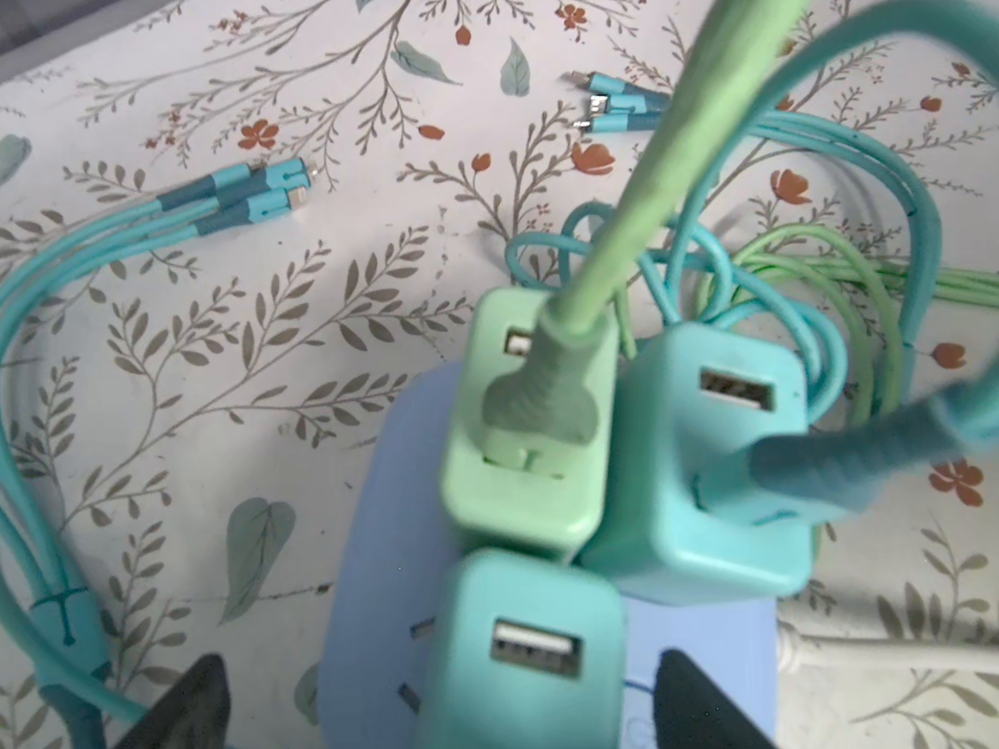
> If the plug at [522, 694] is to end up where the blue socket block at [710, 390] is now, must it go left or right in the camera view?
A: right
B: left
A
> When a scanner sweeps this picture from top to bottom, does it reach the blue socket block at [710, 390] later than the plug at [522, 694]?
A: yes
B: no
B
> In standard image coordinates, where y grows downward, which of the plug at [522, 694] or the blue socket block at [710, 390] has the larger y value?
A: the blue socket block
B: the plug
B
> Between the claim that the plug at [522, 694] is further left than the blue socket block at [710, 390] and the claim that the blue socket block at [710, 390] is further left than the plug at [522, 694], which is mistaken, the first claim or the second claim?
A: the first claim
B: the second claim
B
